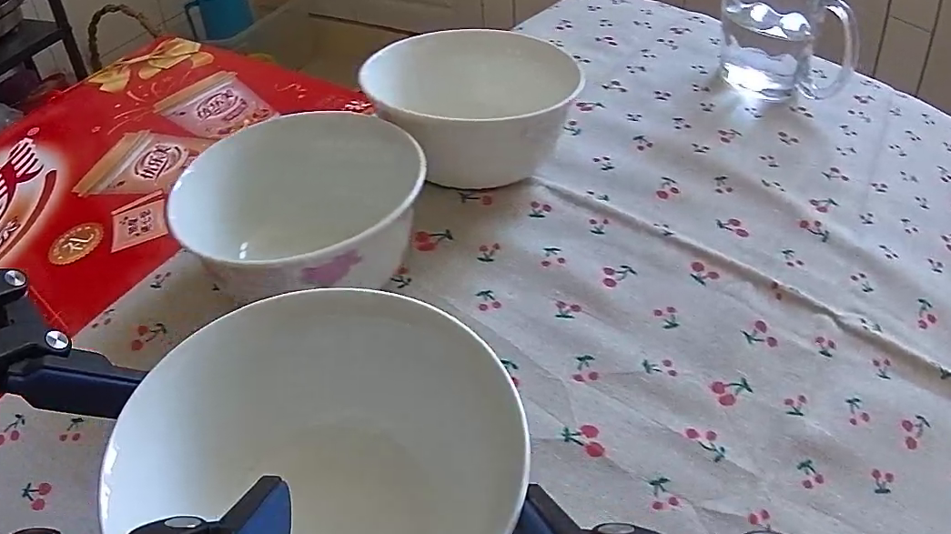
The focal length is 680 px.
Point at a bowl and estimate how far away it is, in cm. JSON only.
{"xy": [486, 102], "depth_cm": 35.8}
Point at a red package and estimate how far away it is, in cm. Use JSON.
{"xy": [61, 196], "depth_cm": 43.8}
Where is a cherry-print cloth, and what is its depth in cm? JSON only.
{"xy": [789, 319], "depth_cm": 26.1}
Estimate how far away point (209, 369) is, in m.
0.174
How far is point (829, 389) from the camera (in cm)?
23.4
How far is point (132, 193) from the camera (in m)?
0.424
